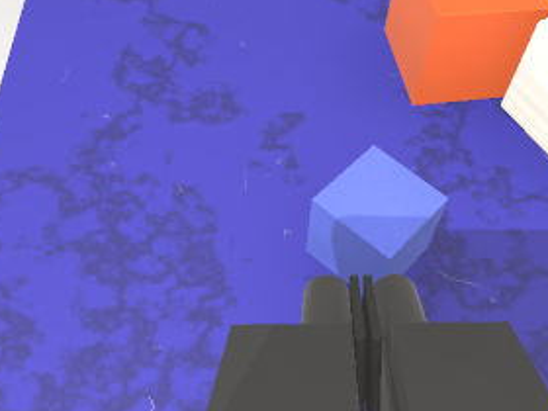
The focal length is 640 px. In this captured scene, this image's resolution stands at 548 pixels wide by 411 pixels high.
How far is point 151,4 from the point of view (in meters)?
0.226

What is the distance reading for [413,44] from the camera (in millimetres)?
196

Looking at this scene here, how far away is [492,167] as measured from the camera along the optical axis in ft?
0.624

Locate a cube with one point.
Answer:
(372,218)

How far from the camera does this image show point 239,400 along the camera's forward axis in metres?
0.087

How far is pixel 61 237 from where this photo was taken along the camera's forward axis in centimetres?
17.3

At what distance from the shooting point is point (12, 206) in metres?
0.179

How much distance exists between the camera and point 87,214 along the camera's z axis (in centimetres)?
17.8
